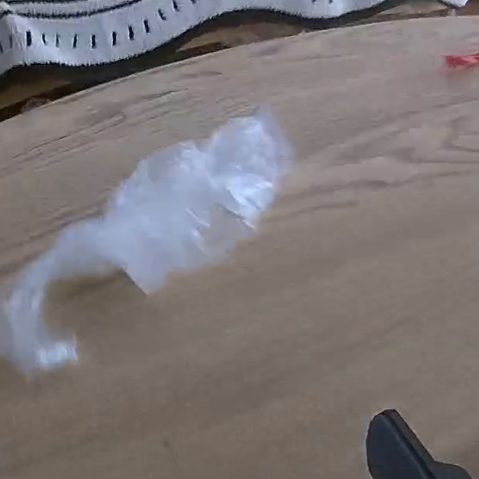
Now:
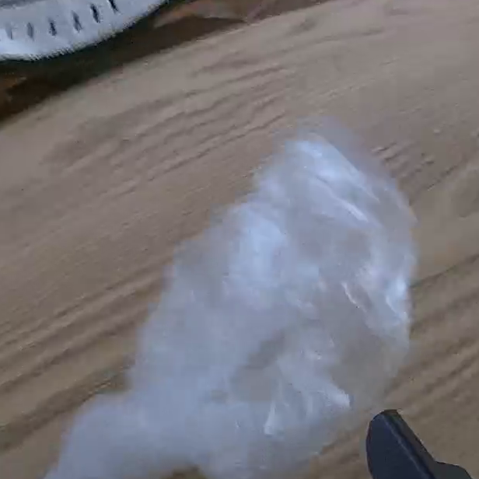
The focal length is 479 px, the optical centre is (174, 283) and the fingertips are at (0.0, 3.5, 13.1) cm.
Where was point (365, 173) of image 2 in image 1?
[296, 160]
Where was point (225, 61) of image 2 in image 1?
[204, 70]
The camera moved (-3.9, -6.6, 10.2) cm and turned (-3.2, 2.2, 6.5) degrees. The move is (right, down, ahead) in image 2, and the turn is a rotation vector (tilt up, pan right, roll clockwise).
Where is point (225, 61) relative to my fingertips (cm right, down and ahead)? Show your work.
Match in image 1: (204, 70)
Lens distortion: significant, but it mostly cancels in the depth
With the camera's turn undone = (204, 70) rotated by (3.2, -2.2, -6.5) degrees = (160, 36)
Parallax in x = 160 − 225 = -65 px
Pixels from centre = 160 − 174 = -14 px
Depth = (focal length × move right − pixels from centre × move ahead) ÷ parallax = (479 × (-3.9) − (-14) × 10.2) ÷ (-65) = (-1868.1 − (-142.8)) ÷ (-65) = -1725.3 ÷ (-65) = 26.5 cm
Right of the camera ≈ 3.1 cm
Down from the camera ≈ -13.3 cm
From the fingertips = (right, down, depth) − fingertips = (3.1, -13.3, 26.5) − (0.0, 3.5, 13.1) = (3.1, -16.8, 13.4) cm
Would the fingertips close on that exact spot? no
